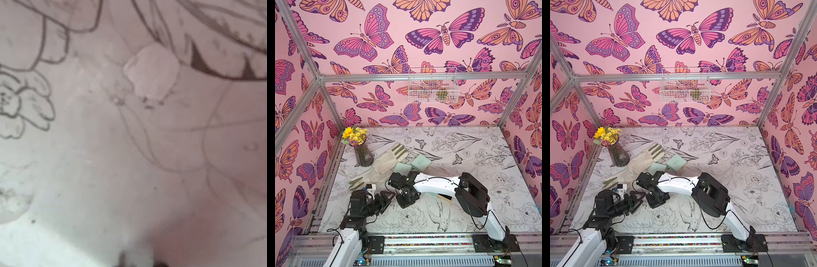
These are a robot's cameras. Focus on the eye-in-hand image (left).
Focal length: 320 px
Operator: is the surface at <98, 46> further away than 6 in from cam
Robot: No.
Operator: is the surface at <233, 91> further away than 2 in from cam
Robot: Yes.
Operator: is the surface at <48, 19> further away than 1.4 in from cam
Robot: Yes.
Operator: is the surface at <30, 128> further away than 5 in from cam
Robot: No.
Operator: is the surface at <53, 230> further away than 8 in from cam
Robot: No.
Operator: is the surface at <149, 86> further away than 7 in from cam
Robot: No.
